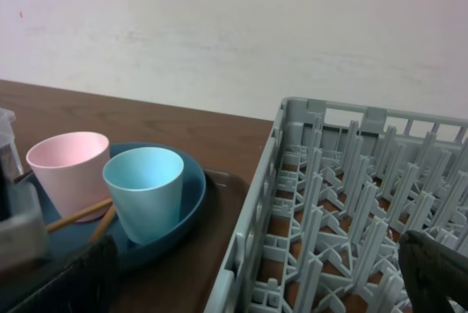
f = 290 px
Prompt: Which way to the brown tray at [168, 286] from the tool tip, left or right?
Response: Left

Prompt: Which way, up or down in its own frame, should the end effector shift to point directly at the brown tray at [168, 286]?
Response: Down

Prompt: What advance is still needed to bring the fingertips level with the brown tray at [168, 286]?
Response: Approx. 119 millimetres

